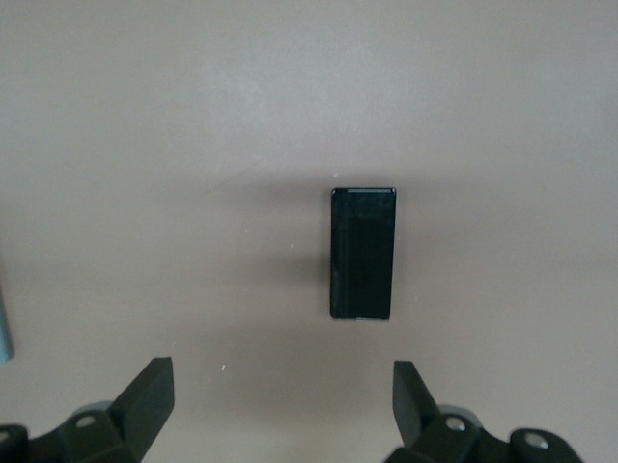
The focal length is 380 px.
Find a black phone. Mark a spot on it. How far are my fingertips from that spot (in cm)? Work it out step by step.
Where the fingertips would meet: pixel (286, 368), depth ≈ 16.4 cm
Black phone: pixel (361, 211), depth ≈ 41.2 cm
Ahead = object depth − fingertip depth = 41.2 − 16.4 = 24.8 cm
Right of the fingertips ≈ 6.6 cm
Down from the fingertips ≈ -8.3 cm
Total distance = √(ahead² + right² + down²) = √(24.8² + 6.6² + (-8.3)²) = 27.0 cm
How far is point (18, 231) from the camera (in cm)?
43.2
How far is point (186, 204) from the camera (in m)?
0.422
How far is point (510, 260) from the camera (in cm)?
43.3
